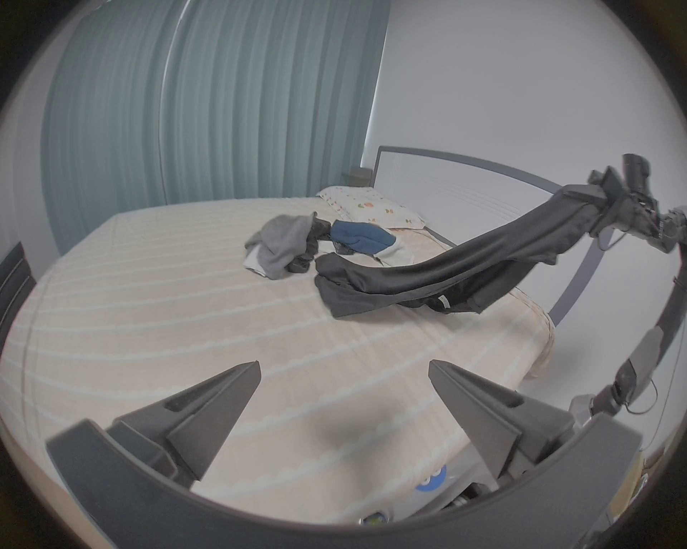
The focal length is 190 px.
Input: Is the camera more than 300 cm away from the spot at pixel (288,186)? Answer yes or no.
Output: no
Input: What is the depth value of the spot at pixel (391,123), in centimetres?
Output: Close to 112.8 cm.
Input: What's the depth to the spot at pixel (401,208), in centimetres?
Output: Around 95.3 cm.
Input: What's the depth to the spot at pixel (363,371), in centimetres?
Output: 29.3 cm from the camera.
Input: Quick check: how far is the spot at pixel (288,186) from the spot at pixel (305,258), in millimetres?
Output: Roughly 1213 mm in a straight line.
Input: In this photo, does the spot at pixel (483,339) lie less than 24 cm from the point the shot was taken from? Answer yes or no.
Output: no
